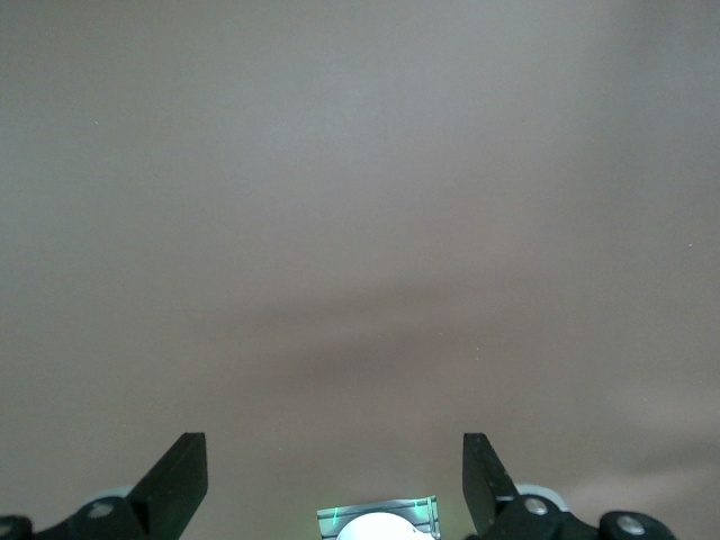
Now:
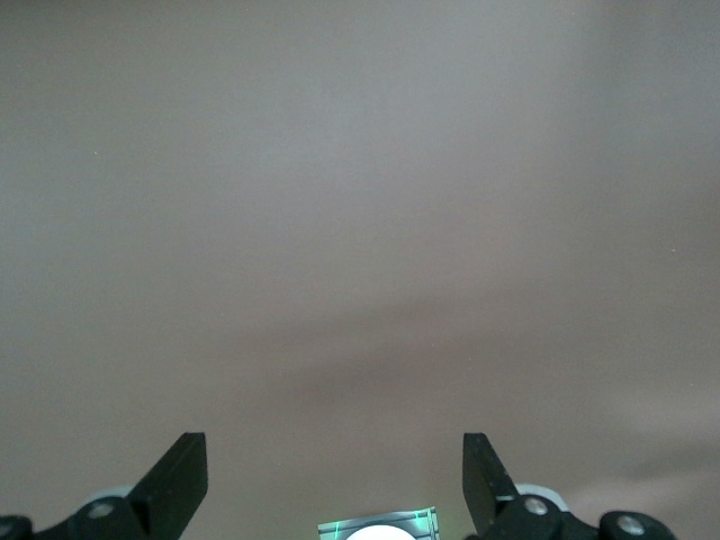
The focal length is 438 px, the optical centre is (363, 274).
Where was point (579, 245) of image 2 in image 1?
[594, 235]
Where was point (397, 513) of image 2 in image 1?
[397, 501]
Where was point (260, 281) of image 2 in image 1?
[264, 263]
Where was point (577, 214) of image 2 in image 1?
[594, 203]
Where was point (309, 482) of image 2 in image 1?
[309, 468]
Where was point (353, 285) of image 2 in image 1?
[360, 269]
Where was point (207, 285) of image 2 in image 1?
[208, 265]
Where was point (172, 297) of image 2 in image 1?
[172, 276]
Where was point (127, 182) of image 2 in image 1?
[127, 155]
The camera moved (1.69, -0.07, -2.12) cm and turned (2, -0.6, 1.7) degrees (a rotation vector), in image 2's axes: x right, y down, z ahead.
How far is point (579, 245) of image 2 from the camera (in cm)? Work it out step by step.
Match in image 1: (594, 235)
Lens distortion: small
With the camera's turn undone = (594, 235) rotated by (-2, 0.6, -1.7) degrees = (598, 243)
Shift in x = 598 - 579 = 19 px
Pixels from centre = 598 - 363 = 235 px
Depth = (focal length × move right - pixels from centre × move ahead) / shift = (438 × 1.69 - 235 × (-2.12)) / 19 = (740.22 - (-498.2)) / 19 = 1238.42 / 19 = 65.2 cm
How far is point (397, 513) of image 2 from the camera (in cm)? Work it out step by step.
Match in image 1: (397, 501)
Lens distortion: small
With the camera's turn undone = (397, 501) rotated by (-2, 0.6, -1.7) degrees = (409, 520)
Shift in x = 409 - 397 = 12 px
Pixels from centre = 409 - 363 = 46 px
Depth = (focal length × move right - pixels from centre × move ahead) / shift = (438 × 1.69 - 46 × (-2.12)) / 12 = (740.22 - (-97.52)) / 12 = 837.74 / 12 = 69.8 cm
